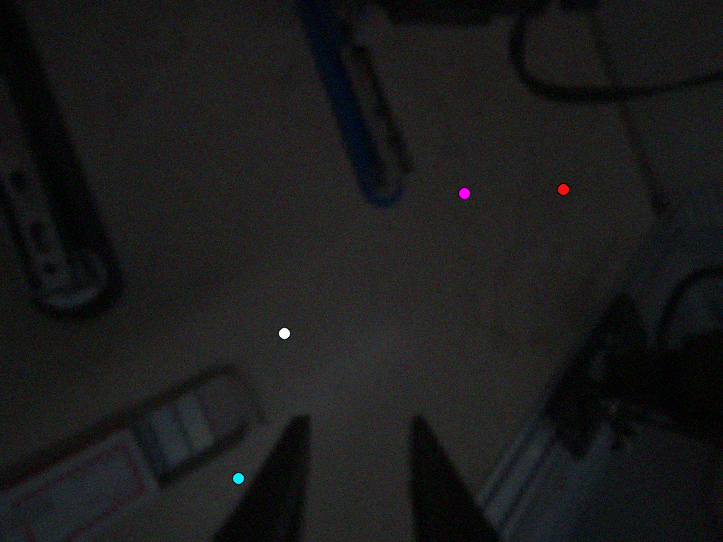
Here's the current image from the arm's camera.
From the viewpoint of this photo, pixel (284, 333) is 0.204 metres away.
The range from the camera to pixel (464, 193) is 0.283 metres.
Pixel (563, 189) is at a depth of 0.354 metres.
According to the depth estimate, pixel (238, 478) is 0.188 metres from the camera.
